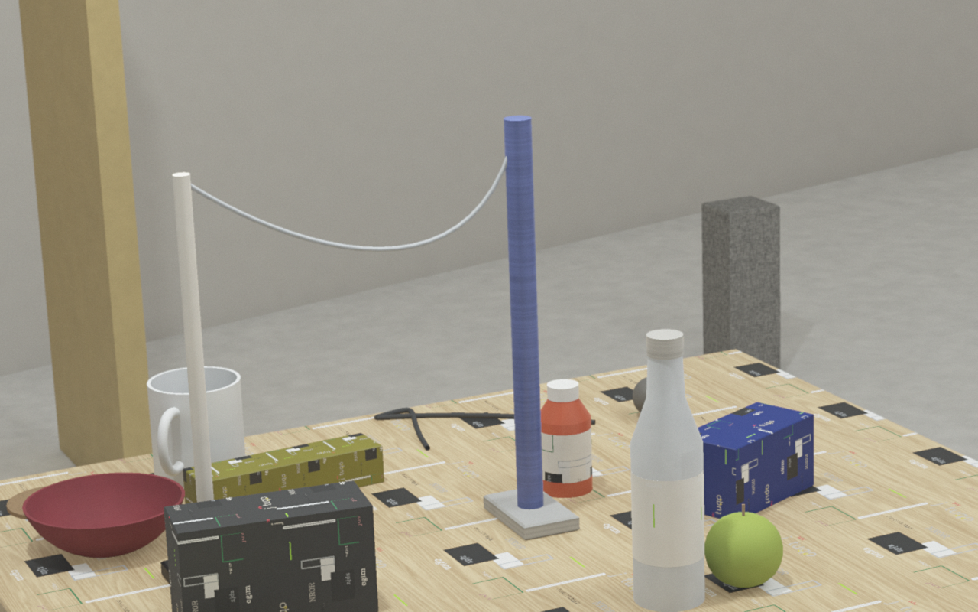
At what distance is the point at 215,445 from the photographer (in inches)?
87.09

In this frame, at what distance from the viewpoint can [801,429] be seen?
7.001ft

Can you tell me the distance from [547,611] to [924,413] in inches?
111.07

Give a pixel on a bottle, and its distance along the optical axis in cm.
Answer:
(667,486), 185.7 cm

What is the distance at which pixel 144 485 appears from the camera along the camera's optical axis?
2.132 meters

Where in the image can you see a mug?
(178, 419)

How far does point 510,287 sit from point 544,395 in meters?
0.443

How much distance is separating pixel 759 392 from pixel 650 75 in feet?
12.372

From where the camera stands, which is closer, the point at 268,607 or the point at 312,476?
the point at 268,607

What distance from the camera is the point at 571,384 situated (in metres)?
2.152

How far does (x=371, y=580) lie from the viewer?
189.9 centimetres

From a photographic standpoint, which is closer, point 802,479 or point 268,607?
point 268,607

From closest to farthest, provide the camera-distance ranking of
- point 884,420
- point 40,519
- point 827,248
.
1. point 40,519
2. point 884,420
3. point 827,248

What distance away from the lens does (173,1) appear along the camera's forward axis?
5.180 metres

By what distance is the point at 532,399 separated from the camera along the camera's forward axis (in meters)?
2.061

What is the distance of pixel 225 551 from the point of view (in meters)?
1.854

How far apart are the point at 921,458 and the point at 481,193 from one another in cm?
368.0

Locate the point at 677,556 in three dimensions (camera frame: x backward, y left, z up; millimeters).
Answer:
(-1873, -155, -206)

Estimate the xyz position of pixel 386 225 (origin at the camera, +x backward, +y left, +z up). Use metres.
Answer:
(-5.680, 0.257, 0.201)
